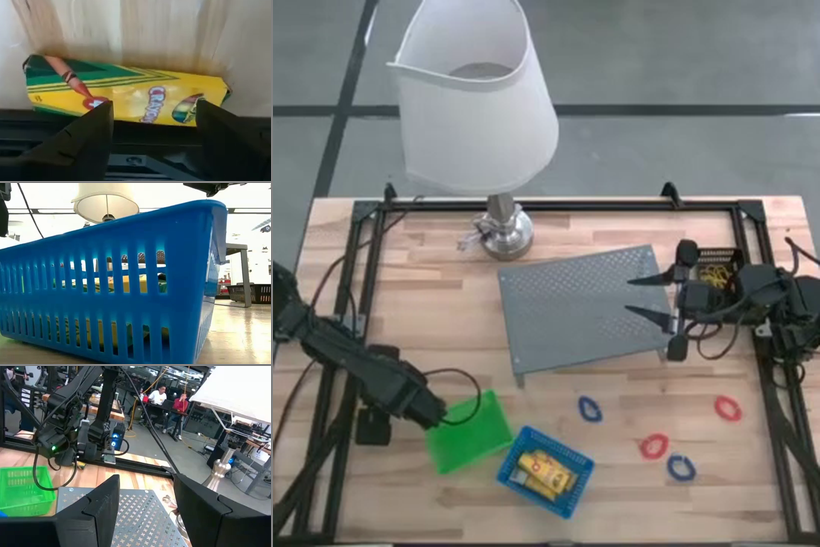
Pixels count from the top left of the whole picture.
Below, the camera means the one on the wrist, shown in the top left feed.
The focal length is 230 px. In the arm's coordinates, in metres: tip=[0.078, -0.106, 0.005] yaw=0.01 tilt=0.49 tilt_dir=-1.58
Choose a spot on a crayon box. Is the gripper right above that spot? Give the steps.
Crayon box: at (127, 92)
Spot straight below the gripper: (156, 95)
Gap right in the image ≈ -0.014 m
Gap up in the image ≈ 0.002 m
Image right, in the arm's axes = (cos(yaw), sin(yaw)) = (cos(0.01), sin(0.01)) = (1.000, 0.010)
Image up, in the arm's axes = (-sin(yaw), cos(yaw)) = (-0.010, 1.000)
Move = gap right · image right + gap up · image up = -0.014 · (1.000, 0.010) + 0.002 · (-0.010, 1.000) = (-0.014, 0.002) m
Goal = tip + move = (0.078, -0.106) + (-0.014, 0.002) = (0.064, -0.104) m
Distance to move = √((-0.014)² + 0.002²) = 0.014 m
Lined up (within 0.02 m)? 0.014 < 0.02, so yes
